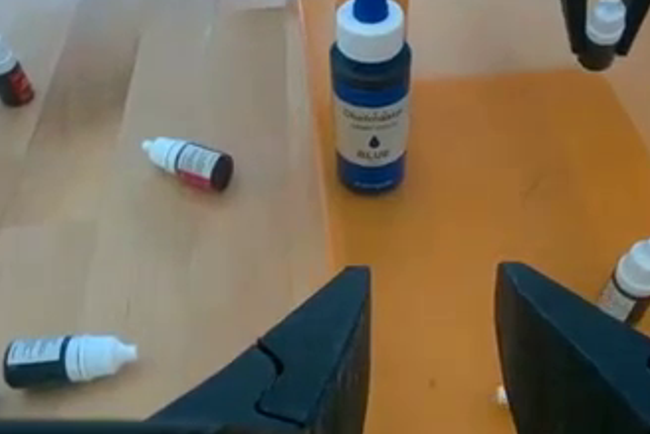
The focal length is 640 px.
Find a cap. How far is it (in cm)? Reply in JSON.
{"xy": [645, 264], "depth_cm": 24.0}
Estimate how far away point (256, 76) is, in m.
0.38
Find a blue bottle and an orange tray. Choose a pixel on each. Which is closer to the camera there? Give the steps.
Blue bottle: at (371, 56), depth: about 25.7 cm
Orange tray: at (569, 159), depth: about 33.7 cm
Compare the depths: 25.7 < 33.7
Closer to the camera: blue bottle
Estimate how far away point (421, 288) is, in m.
0.28
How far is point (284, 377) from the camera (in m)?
0.07
